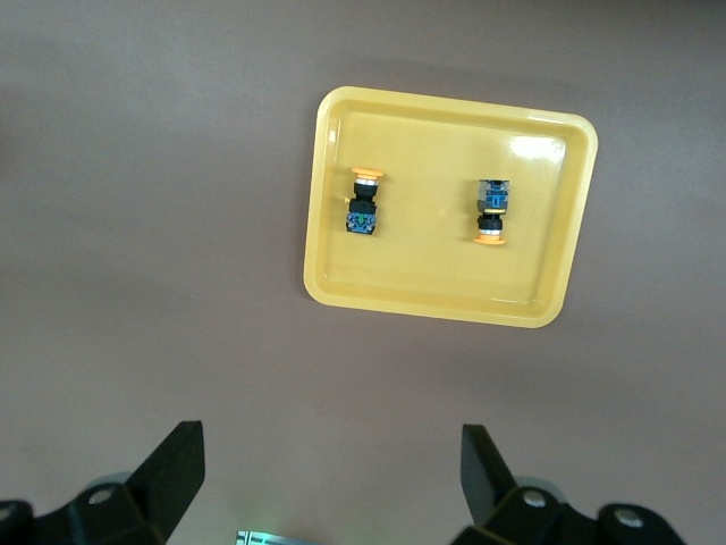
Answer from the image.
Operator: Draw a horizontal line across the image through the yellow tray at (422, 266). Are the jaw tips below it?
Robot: Yes.
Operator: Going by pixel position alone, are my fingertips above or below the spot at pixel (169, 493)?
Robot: The fingertips appear above the spot at pixel (169, 493) in the shot.
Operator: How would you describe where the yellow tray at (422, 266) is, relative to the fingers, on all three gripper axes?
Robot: About 8.9 cm to the right, 2.2 cm up and 41.8 cm forward.
